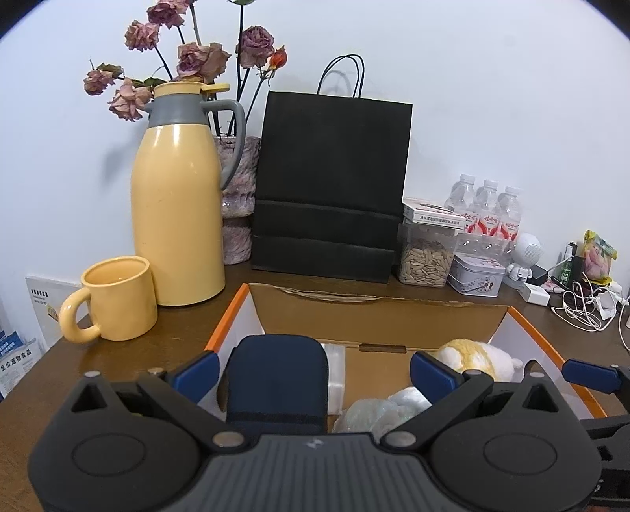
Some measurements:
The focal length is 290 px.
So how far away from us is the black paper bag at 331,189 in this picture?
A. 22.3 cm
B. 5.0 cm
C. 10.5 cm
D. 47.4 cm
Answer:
D.
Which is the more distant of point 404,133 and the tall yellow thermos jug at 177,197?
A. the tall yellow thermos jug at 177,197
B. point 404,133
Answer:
B.
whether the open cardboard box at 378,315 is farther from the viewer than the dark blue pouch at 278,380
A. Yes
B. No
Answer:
A.
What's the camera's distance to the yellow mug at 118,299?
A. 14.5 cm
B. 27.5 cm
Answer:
B.
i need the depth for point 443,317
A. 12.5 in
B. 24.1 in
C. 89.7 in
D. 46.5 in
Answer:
A.
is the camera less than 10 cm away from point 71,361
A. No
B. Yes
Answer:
A.
